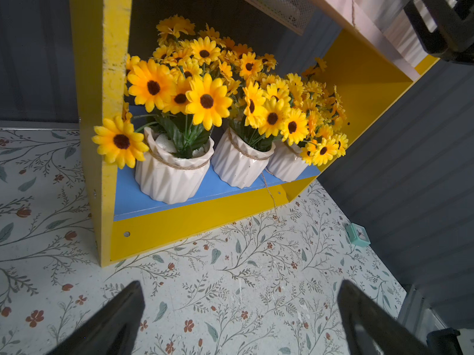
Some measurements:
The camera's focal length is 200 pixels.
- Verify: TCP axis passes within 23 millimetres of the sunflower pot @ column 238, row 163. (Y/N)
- N
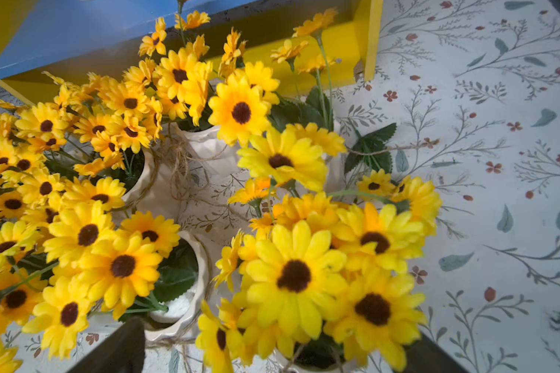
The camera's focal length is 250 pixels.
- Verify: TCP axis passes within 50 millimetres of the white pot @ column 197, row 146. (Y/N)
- N
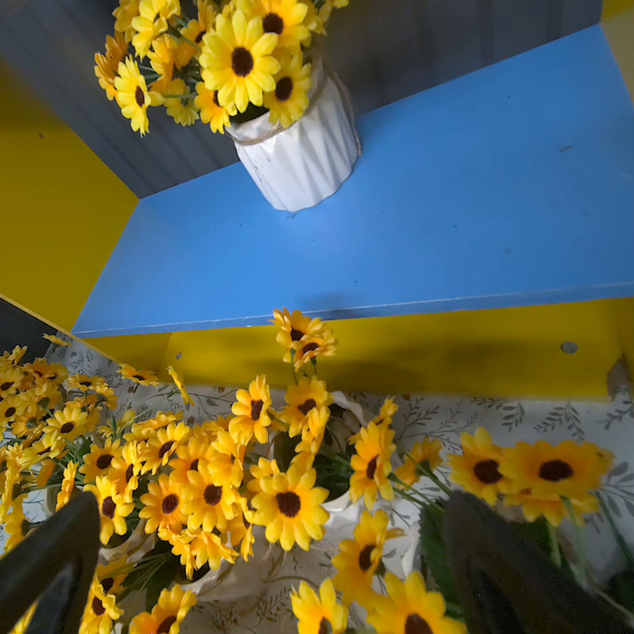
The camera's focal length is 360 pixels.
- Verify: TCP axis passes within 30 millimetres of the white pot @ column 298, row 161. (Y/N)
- N
